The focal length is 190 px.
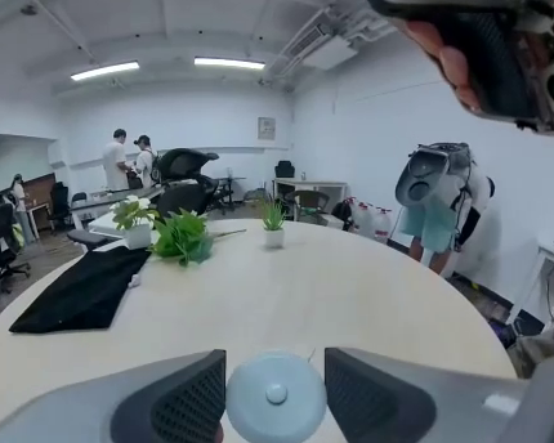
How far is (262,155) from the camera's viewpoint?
5.020 m

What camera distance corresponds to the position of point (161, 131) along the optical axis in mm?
3918

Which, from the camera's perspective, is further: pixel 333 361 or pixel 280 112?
pixel 280 112

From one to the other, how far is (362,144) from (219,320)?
3362 mm

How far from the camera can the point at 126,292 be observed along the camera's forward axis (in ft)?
0.966

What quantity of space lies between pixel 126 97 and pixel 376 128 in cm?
492.8

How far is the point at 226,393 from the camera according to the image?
7.2cm

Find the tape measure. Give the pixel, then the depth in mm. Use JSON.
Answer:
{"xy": [277, 399], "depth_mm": 65}

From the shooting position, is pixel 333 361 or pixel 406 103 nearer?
pixel 333 361

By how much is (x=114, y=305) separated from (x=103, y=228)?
0.952 metres

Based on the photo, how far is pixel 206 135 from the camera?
170.81 inches

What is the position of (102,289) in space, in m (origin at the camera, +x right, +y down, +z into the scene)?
(-0.330, 0.115, 0.277)

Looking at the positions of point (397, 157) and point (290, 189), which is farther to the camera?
point (290, 189)

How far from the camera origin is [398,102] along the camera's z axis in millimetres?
2259

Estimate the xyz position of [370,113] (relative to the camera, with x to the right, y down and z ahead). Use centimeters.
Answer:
(141.7, -169.6, 273.5)

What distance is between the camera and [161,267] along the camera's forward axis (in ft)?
1.299

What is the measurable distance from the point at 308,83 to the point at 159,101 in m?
3.346

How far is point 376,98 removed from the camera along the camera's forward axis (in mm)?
2583
